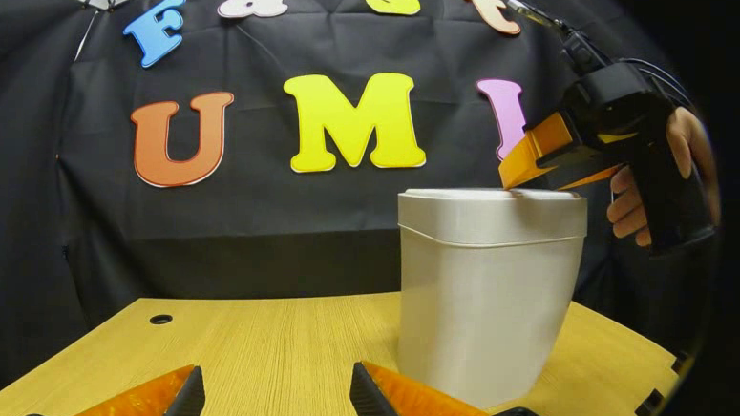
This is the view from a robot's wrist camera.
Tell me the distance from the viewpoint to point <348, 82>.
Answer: Point <348, 82> sits about 739 millimetres away.
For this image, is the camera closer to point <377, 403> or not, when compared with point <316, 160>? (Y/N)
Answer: Y
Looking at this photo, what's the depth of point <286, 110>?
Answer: The camera is 706 millimetres from point <286, 110>.
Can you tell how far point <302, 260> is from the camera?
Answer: It's about 677 millimetres away.
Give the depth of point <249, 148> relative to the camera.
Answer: Around 678 millimetres.
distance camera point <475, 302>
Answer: 250 millimetres.
